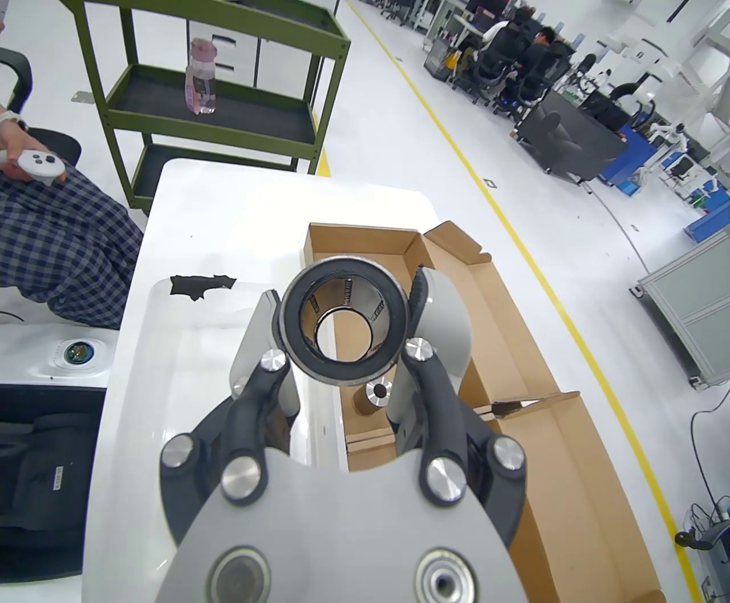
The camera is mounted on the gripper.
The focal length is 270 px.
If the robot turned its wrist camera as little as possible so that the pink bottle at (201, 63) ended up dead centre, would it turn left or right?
left
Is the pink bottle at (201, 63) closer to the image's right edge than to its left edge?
no
